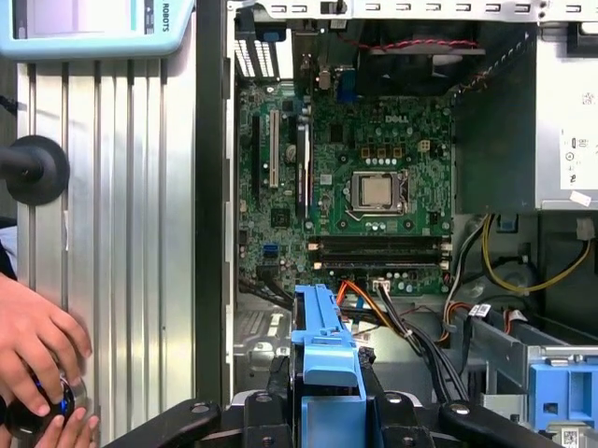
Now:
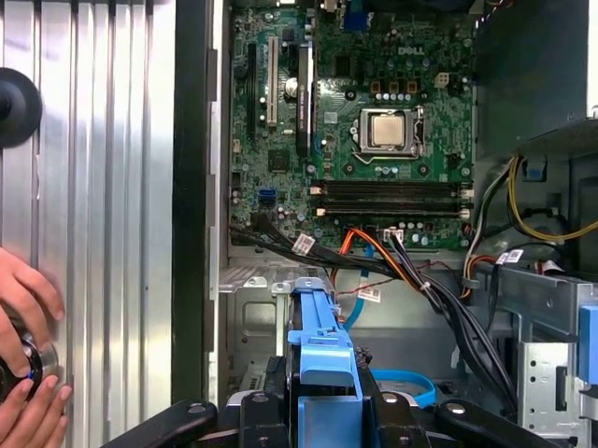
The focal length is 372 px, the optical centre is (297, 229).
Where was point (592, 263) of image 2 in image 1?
[556, 309]
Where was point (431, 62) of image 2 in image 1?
[414, 129]
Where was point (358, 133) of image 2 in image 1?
[350, 193]
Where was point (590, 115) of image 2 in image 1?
[537, 206]
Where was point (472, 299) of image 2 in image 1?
[451, 340]
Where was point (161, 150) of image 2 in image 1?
[176, 207]
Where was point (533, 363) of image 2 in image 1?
hidden
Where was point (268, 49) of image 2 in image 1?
[270, 119]
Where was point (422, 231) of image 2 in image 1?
[407, 280]
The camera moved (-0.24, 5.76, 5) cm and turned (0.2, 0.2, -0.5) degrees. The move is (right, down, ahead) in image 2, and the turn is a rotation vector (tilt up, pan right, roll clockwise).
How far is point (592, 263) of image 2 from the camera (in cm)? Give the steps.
Same point in image 1: (556, 309)
Lens distortion: small
With the camera's turn undone = (556, 309) rotated by (-0.2, -0.2, 0.5) degrees = (554, 312)
Parallax in y = 312 - 263 = 49 px
Pixels from centre = 312 - 229 = 83 px
Depth = (focal length * move down - pixels from centre * move ahead) / parallax = (372 * 5.76 - 83 * 5) / 49 = (2142.72 - 415) / 49 = 1727.72 / 49 = 35.3 cm
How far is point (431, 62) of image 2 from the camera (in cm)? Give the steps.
Same point in image 1: (414, 129)
Lens distortion: small
With the camera's turn undone = (414, 129) rotated by (-0.2, -0.2, 0.5) degrees = (413, 132)
Parallax in y = 132 - 62 = 70 px
Pixels from centre = 132 - 229 = -97 px
Depth = (focal length * move down - pixels from centre * move ahead) / parallax = (372 * 5.76 - (-97) * 5) / 70 = (2142.72 - (-485)) / 70 = 2627.72 / 70 = 37.5 cm
